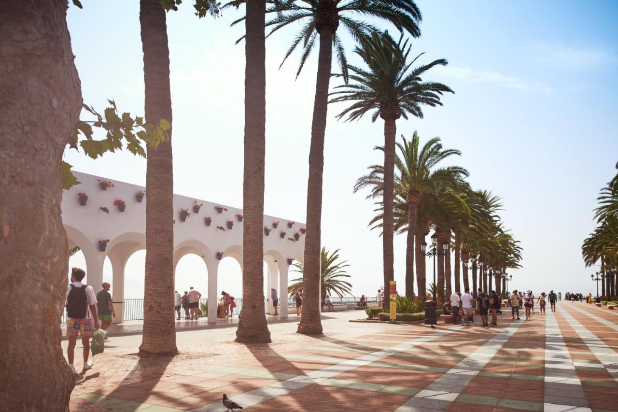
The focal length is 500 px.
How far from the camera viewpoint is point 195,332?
1847 cm

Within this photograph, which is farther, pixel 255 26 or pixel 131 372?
pixel 255 26

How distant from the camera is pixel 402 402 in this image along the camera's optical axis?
6.64 metres

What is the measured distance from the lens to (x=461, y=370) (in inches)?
364

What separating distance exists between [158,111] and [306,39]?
11611mm

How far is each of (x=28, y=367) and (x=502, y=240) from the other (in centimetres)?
6952

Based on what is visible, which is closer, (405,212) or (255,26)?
(255,26)

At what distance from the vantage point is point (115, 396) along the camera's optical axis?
6949mm

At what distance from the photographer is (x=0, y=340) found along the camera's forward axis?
2758 mm

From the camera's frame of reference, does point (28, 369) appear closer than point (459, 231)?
Yes

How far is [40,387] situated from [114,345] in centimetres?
1163

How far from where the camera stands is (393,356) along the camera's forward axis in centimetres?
1109

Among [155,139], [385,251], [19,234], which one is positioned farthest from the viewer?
[385,251]

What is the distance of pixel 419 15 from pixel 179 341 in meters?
15.4

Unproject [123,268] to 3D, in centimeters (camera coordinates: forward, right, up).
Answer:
(2442, -902, -305)

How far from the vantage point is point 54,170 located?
3154mm

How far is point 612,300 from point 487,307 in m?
48.9

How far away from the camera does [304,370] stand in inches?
358

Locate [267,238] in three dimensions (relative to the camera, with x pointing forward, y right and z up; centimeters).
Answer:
(2805, -230, -180)

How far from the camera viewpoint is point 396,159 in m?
32.2

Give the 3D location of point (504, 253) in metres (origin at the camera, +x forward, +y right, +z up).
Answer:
(70.00, 27.25, -6.65)

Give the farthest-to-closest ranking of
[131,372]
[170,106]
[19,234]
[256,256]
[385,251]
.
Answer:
1. [385,251]
2. [256,256]
3. [170,106]
4. [131,372]
5. [19,234]

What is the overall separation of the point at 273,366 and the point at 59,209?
23.1ft
